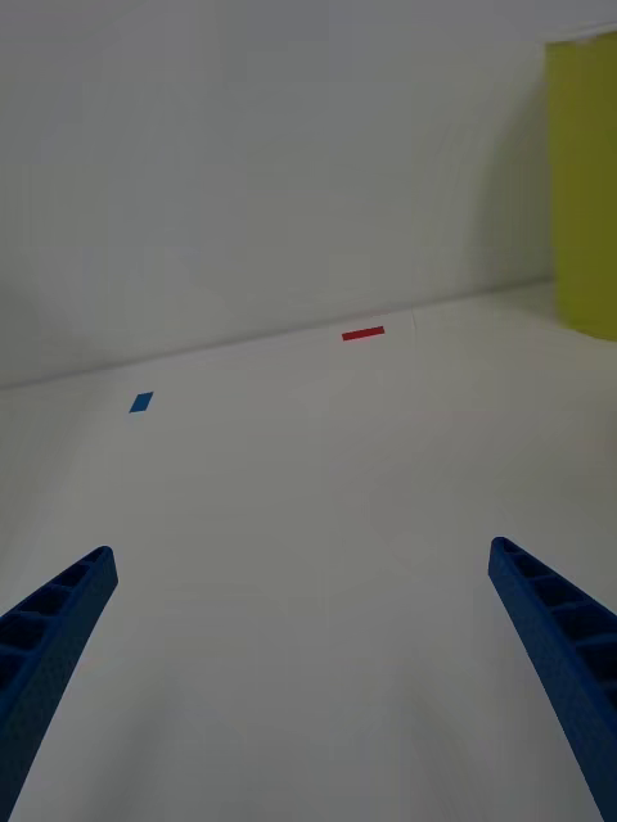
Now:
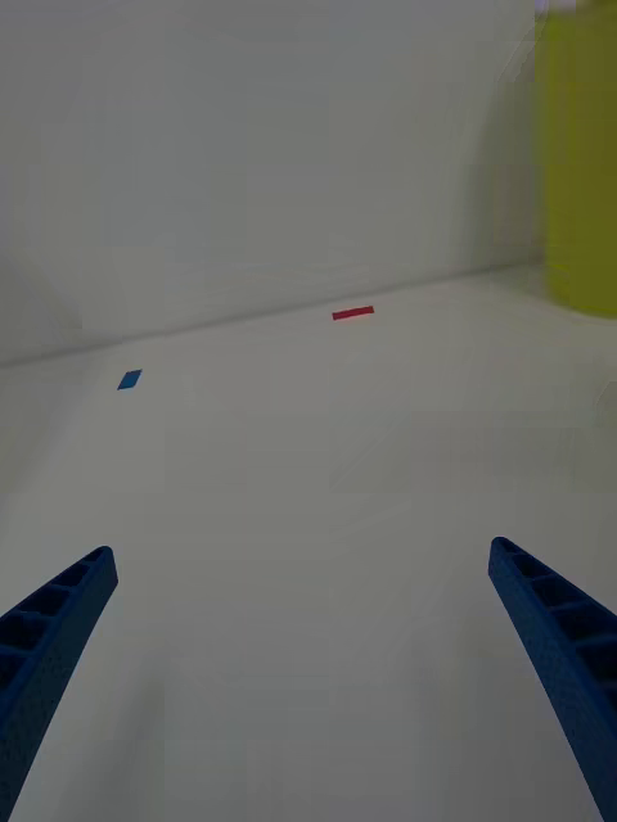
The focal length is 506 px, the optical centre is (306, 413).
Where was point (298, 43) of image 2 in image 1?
[308, 71]
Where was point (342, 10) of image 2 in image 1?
[351, 40]
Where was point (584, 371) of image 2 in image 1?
[596, 398]
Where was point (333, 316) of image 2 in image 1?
[343, 337]
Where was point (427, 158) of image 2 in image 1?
[435, 181]
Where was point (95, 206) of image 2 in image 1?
[106, 230]
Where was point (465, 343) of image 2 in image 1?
[476, 367]
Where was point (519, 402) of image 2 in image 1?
[532, 430]
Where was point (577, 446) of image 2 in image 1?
[591, 477]
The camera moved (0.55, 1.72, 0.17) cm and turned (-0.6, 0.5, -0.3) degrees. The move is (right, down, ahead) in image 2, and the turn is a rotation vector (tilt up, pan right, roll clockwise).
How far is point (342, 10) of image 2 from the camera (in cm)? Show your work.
In image 1: (351, 40)
Lens distortion: small
Corrected for the turn = (351, 40) rotated by (0.6, -0.5, 0.3) degrees = (349, 32)
Disparity in y = 32 - 10 = 22 px
Pixels from centre = 32 - 413 = -381 px
Depth = (focal length · move down - pixels from centre · move ahead) / disparity = (506 · 1.72 - (-381) · 0.17) / 22 = (870.32 - (-64.77)) / 22 = 935.09 / 22 = 42.5 cm
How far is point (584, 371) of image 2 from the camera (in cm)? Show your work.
In image 1: (596, 398)
Lens distortion: small
Corrected for the turn = (596, 398) rotated by (0.6, -0.5, 0.3) degrees = (590, 394)
Disparity in y = 394 - 371 = 23 px
Pixels from centre = 394 - 413 = -19 px
Depth = (focal length · move down - pixels from centre · move ahead) / disparity = (506 · 1.72 - (-19) · 0.17) / 23 = (870.32 - (-3.23)) / 23 = 873.55 / 23 = 38.0 cm
